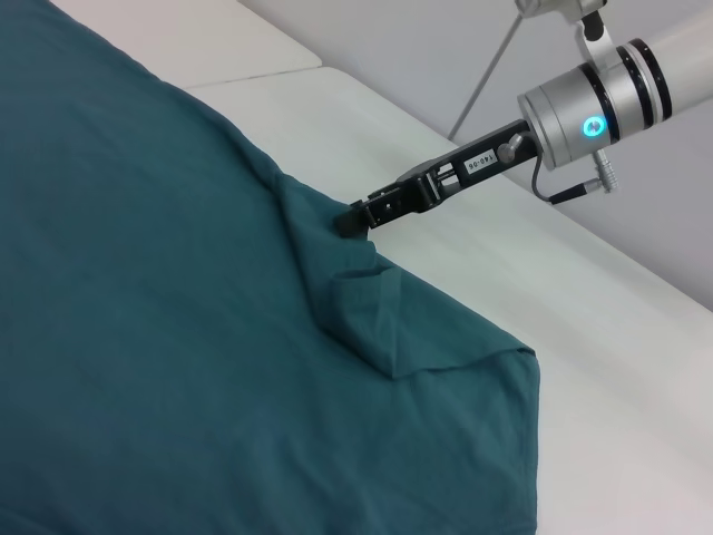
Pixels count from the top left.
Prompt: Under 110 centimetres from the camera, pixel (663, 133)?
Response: Yes.

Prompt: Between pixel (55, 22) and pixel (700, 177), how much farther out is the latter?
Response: 11.1 centimetres.

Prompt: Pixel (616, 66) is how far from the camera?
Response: 41.1 centimetres.

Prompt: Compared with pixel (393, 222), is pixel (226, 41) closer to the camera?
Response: No.

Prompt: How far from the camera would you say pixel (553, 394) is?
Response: 47.8 centimetres.

